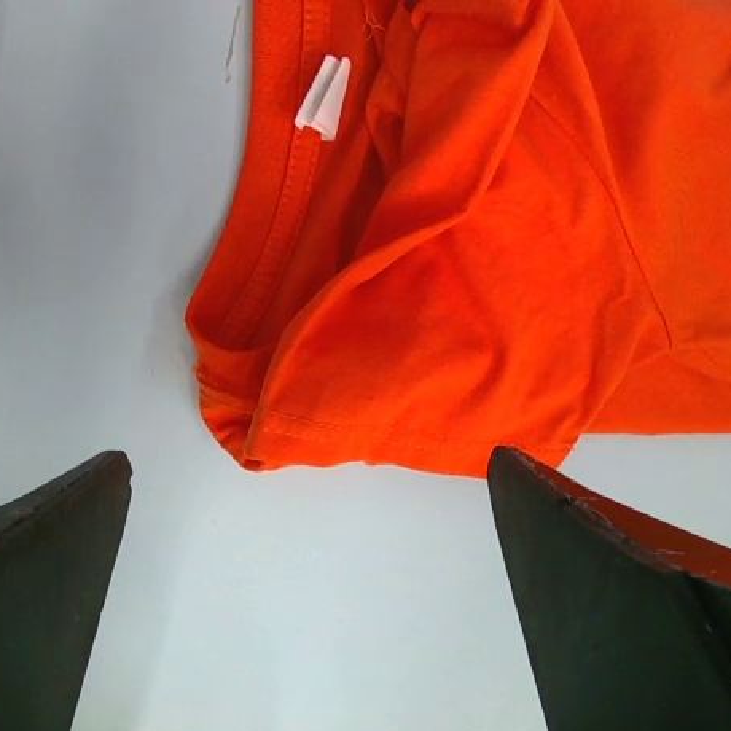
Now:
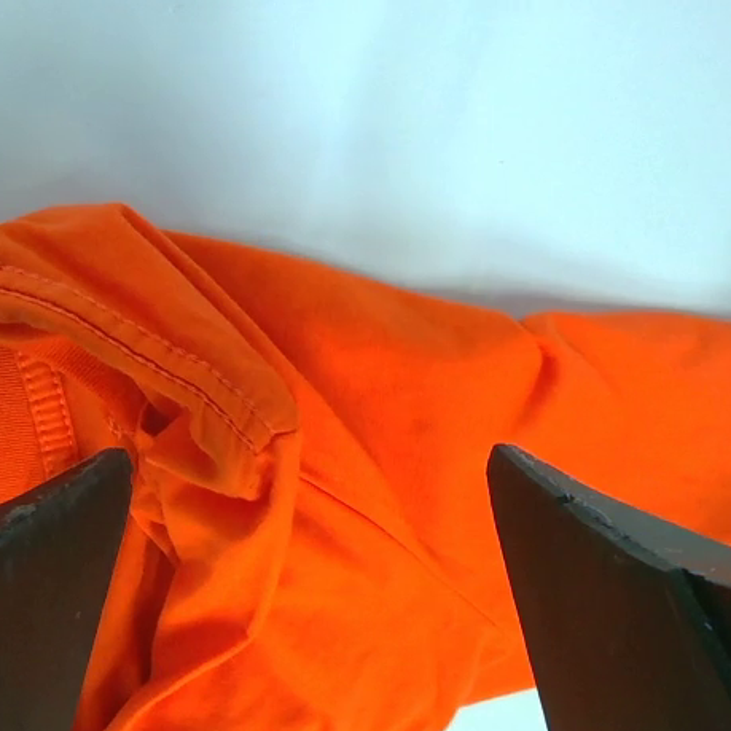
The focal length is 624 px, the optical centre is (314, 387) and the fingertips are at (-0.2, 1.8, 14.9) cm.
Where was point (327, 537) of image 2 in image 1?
[536, 152]
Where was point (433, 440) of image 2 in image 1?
[646, 74]
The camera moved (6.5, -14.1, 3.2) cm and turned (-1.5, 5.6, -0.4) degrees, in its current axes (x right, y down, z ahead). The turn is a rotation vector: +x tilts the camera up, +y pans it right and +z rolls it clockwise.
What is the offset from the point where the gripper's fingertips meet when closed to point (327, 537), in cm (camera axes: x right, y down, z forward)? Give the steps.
Same point in image 1: (536, 152)
Lens distortion: small
Corrected for the turn = (536, 152) rotated by (1.5, -5.6, 0.4) degrees = (473, 142)
Disparity in y = 142 - 537 = -395 px
Pixels from centre = 142 - 387 = -245 px
Depth = (focal length * move down - pixels from centre * move ahead) / disparity = (624 * (-14.1) - (-245) * 3.2) / (-395) = (-8798.4 - (-784)) / (-395) = -8014.4 / (-395) = 20.3 cm
Right of the camera = (x - centre x) * depth / focal length = (327 - 314) * 20.3 / 624 = 0.4 cm
Down from the camera = (y - centre y) * depth / focal length = (537 - 387) * 20.3 / 624 = 4.9 cm
From the fingertips = (right, down, depth) - fingertips = (0.4, 4.9, 20.3) - (-0.2, 1.8, 14.9) = (0.6, 3.1, 5.4) cm
If I closed now, would that point be between the fingertips? no
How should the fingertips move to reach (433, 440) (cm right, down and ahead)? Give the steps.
Same point in image 1: (646, 74)
Lens distortion: small
Corrected for the turn = (646, 74) rotated by (1.5, -5.6, 0.4) degrees = (577, 70)
Disparity in y = 70 - 440 = -370 px
Pixels from centre = 70 - 387 = -317 px
Depth = (focal length * move down - pixels from centre * move ahead) / disparity = (624 * (-14.1) - (-317) * 3.2) / (-370) = (-8798.4 - (-1014.4)) / (-370) = -7784 / (-370) = 21.0 cm
Right of the camera = (x - centre x) * depth / focal length = (433 - 314) * 21.0 / 624 = 4.0 cm
Down from the camera = (y - centre y) * depth / focal length = (440 - 387) * 21.0 / 624 = 1.8 cm
From the fingertips = (right, down, depth) - fingertips = (4.0, 1.8, 21.0) - (-0.2, 1.8, 14.9) = (4.2, 0.0, 6.1) cm
If I closed now, would that point be between the fingertips? no
